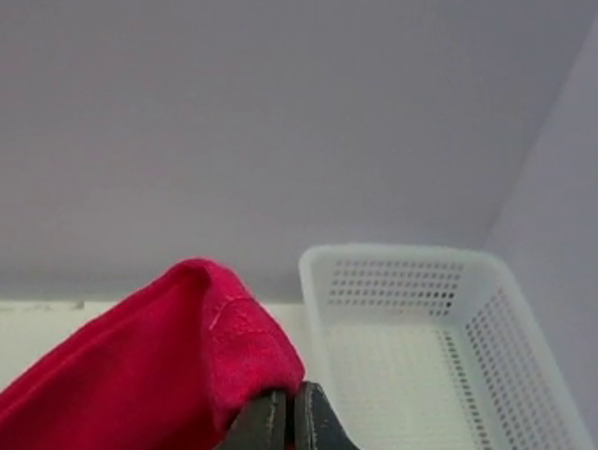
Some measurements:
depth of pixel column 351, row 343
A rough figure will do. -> 85 centimeters
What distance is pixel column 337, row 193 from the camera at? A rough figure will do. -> 81 centimeters
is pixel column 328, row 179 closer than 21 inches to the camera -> No
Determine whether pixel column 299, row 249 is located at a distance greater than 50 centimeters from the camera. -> Yes
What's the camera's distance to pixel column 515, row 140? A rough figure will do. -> 80 centimeters
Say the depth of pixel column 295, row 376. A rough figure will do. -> 14 centimeters
